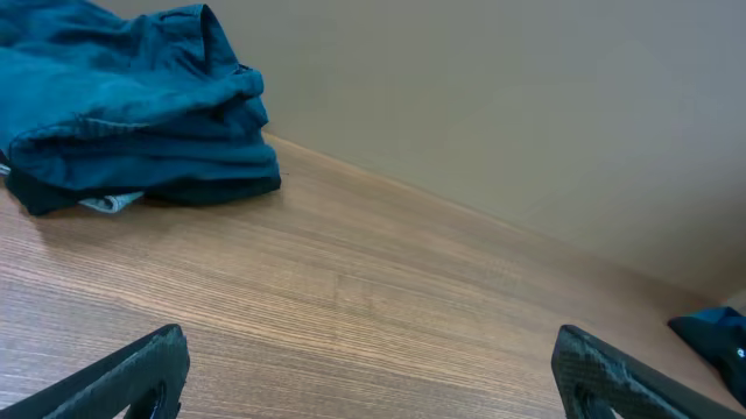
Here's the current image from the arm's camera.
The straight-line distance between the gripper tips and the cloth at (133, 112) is 282 mm.
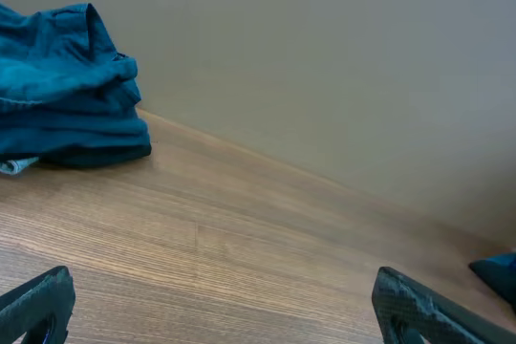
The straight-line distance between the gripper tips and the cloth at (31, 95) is 280 mm.
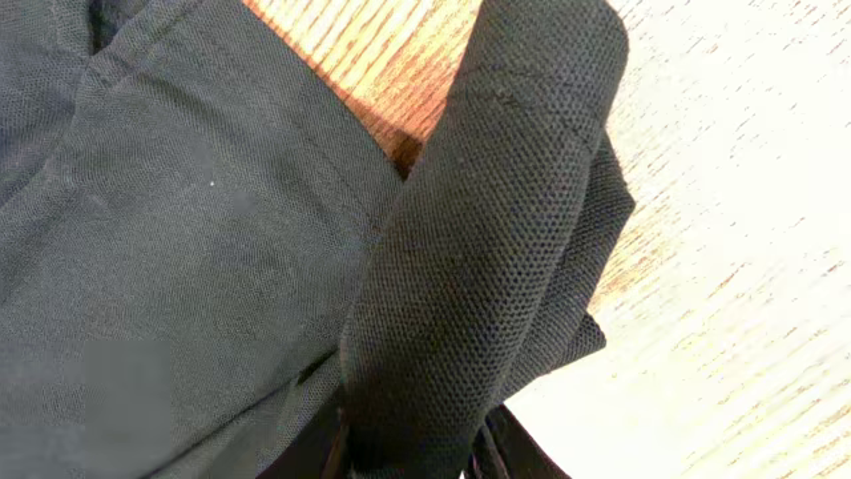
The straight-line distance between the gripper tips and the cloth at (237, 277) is 79 mm.
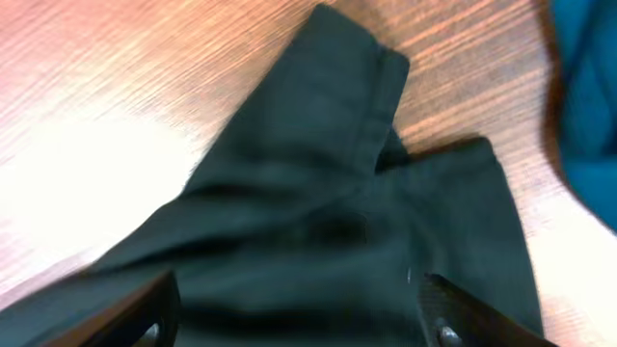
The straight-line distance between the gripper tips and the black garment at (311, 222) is 40 mm.
